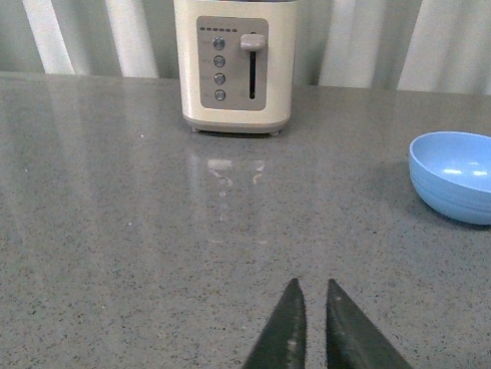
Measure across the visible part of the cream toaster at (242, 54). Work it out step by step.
True span ≈ 14.0 cm
Edge pixels: (179, 53), (293, 56)
Span in the image = sqrt((293 - 179)^2 + (56 - 53)^2) = 114 px
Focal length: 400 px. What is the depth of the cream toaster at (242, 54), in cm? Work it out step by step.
Depth = focal length * true span / span in the image = 400 * 14.0 / 114 = 49.1 cm
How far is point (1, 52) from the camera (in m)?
0.792
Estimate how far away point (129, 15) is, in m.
0.717
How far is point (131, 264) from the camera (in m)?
0.323
